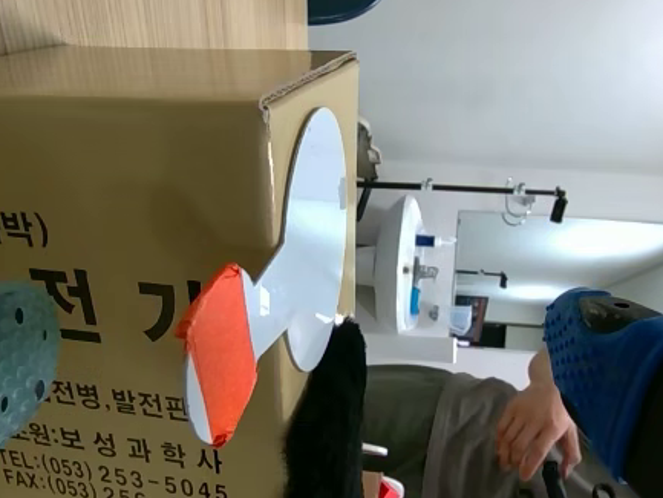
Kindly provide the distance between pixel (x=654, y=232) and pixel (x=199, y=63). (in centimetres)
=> roughly 261.7 centimetres
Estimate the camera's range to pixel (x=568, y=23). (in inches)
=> That's 63.5 inches.
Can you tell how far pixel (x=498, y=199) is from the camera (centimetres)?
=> Estimated at 251.7 centimetres.
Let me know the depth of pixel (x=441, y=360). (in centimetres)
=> Maybe 226.5 centimetres.
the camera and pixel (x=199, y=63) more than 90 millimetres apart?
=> yep
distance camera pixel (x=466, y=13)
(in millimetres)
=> Its depth is about 1625 millimetres.
